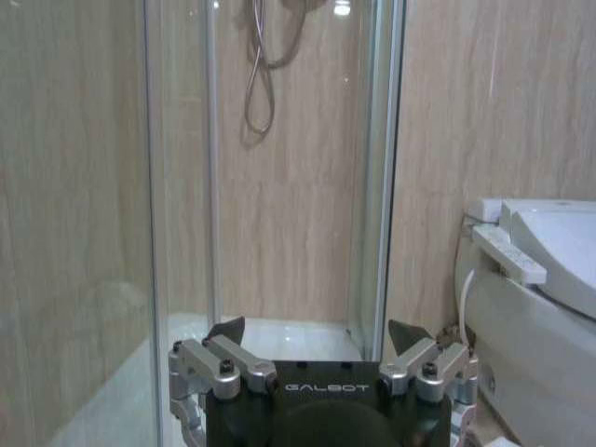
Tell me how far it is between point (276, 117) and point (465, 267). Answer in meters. around 0.840 meters
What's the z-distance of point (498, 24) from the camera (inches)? around 45.9 inches
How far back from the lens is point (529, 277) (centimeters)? around 78.0 centimeters
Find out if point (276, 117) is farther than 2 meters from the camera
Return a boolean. false
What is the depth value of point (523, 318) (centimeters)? around 86.1 centimeters
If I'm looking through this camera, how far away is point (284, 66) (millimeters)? around 1182 millimeters
